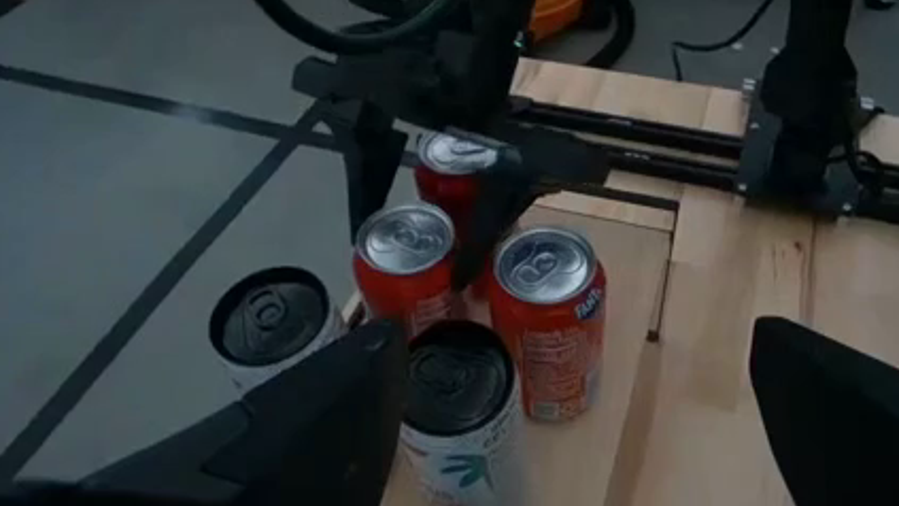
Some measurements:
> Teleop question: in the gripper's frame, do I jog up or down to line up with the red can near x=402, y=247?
Down
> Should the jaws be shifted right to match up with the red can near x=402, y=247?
No
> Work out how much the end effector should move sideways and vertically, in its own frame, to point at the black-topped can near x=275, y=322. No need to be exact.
Left 12 centimeters, then down 9 centimeters
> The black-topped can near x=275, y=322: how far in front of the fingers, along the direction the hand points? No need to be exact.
18 centimeters
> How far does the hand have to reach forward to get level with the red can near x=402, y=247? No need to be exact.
24 centimeters
